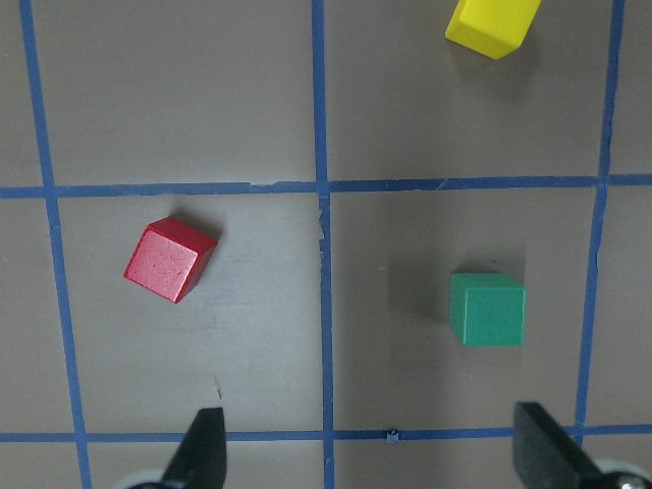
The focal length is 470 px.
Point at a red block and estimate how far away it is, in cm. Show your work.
Position in the image: (173, 254)
Opposite edges: (153, 291), (186, 225)
Size in pixels = √((186 − 153)² + (291 − 225)²) = 74 px
Actual size ≈ 6.4 cm
Depth = focal length × actual size / size in pixels = 470 × 6.4 / 74 = 40.6 cm
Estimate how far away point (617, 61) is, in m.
0.389
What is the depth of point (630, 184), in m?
0.408
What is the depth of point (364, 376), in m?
0.443
